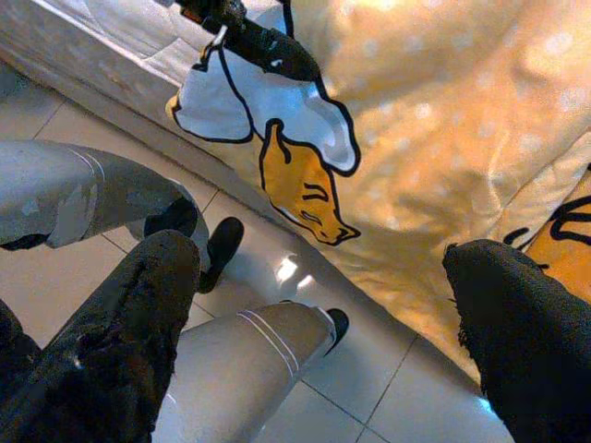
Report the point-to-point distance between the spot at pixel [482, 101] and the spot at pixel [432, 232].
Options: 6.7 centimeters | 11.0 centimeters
11.0 centimeters

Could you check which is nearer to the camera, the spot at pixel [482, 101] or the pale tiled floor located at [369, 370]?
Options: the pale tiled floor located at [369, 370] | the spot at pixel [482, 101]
the spot at pixel [482, 101]

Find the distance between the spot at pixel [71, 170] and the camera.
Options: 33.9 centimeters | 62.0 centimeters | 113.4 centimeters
33.9 centimeters

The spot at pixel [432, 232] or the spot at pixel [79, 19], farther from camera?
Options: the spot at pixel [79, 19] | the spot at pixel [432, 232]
the spot at pixel [79, 19]

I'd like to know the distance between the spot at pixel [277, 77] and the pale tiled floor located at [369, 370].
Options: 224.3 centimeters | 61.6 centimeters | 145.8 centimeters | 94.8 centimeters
61.6 centimeters

